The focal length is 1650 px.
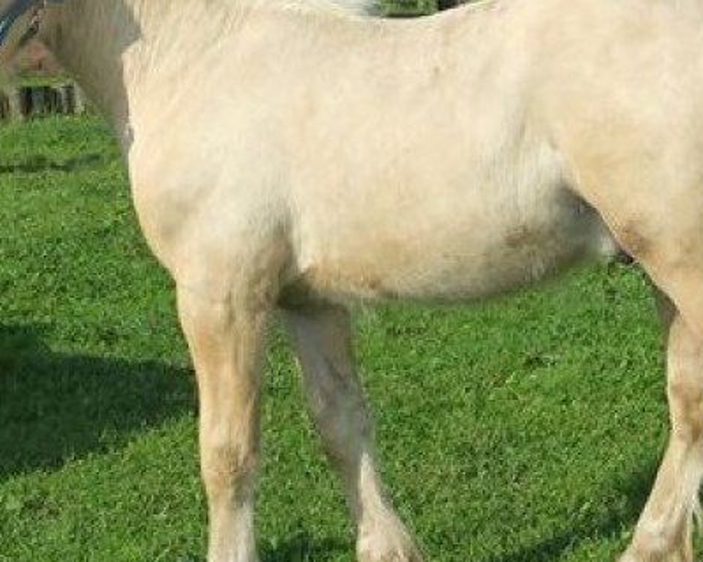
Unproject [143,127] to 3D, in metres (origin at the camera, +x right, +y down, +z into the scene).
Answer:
(-0.55, -0.41, 4.36)

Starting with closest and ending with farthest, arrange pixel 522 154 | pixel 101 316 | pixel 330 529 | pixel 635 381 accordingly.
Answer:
pixel 522 154 < pixel 330 529 < pixel 635 381 < pixel 101 316

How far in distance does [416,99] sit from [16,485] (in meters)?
2.55

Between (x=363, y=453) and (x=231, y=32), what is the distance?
4.09 feet

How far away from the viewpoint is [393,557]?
4626 millimetres

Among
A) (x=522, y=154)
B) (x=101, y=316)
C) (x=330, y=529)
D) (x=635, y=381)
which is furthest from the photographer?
(x=101, y=316)

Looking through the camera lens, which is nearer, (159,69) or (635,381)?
(159,69)

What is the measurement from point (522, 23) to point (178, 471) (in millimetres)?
2539

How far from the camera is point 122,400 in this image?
6.80 meters

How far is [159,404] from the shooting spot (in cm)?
674

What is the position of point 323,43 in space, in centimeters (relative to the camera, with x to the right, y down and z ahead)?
(-7, -63, 434)

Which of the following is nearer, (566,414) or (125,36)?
(125,36)

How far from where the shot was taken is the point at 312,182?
4.14 metres

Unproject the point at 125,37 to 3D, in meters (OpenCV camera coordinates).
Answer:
(-0.61, -0.66, 4.47)

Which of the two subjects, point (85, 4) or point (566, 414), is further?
point (566, 414)

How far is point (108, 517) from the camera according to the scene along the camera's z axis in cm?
553

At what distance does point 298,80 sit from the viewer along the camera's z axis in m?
4.26

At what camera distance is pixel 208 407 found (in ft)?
14.2

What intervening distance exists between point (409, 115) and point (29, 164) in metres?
8.28

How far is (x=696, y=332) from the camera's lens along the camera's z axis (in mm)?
3952

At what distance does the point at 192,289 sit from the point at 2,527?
172 centimetres

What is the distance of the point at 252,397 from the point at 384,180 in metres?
0.68

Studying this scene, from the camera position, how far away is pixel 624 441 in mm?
5897
